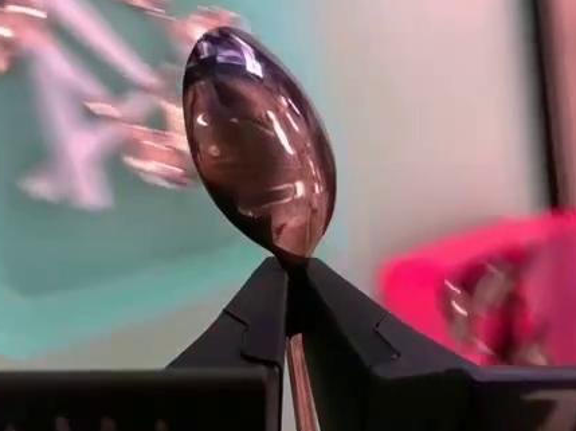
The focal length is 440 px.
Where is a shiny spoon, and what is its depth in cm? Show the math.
Location: (257, 136)
Opposite edges: (204, 186), (318, 115)
Span in the image = √((318 - 204)² + (186 - 115)²) = 134 px
Physical span ≈ 3.2 cm
Distance from the camera = focal length × physical span / span in the image = 440 × 3.2 / 134 = 10.5 cm
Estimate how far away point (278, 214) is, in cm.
10.0
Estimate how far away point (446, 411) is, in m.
0.038
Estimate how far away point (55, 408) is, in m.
0.036
